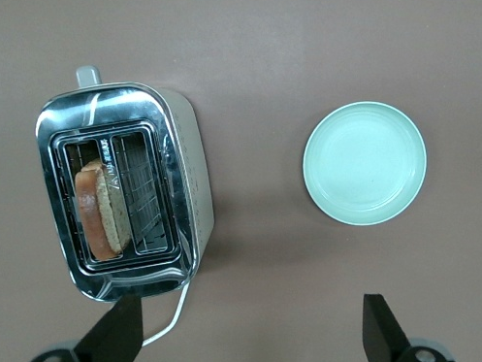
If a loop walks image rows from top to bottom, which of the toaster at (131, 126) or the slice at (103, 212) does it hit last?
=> The slice.
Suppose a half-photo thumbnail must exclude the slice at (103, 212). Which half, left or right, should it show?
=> Right.
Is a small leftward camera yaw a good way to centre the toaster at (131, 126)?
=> Yes.
